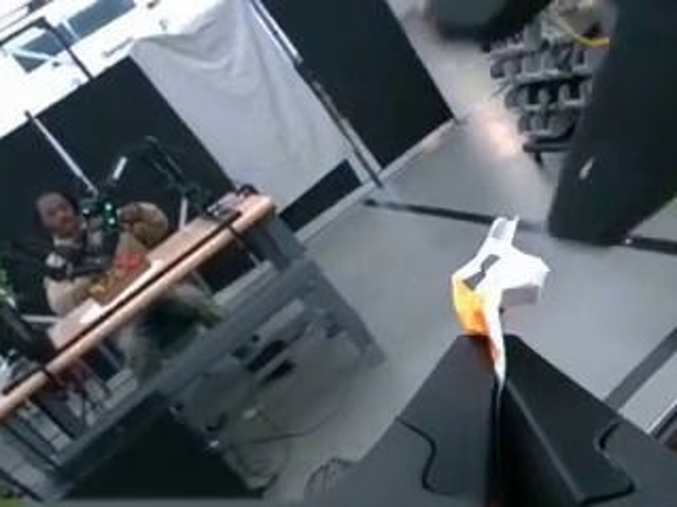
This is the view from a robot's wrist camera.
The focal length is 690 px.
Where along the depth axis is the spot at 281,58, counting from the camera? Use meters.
4.685 meters
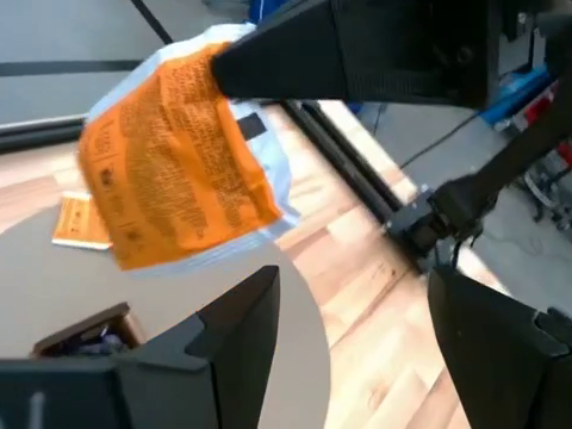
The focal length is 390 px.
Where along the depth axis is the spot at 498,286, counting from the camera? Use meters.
0.748 meters
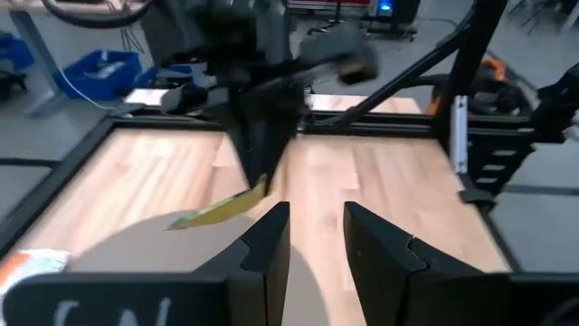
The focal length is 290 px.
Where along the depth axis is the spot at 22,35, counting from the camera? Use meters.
2.191 meters
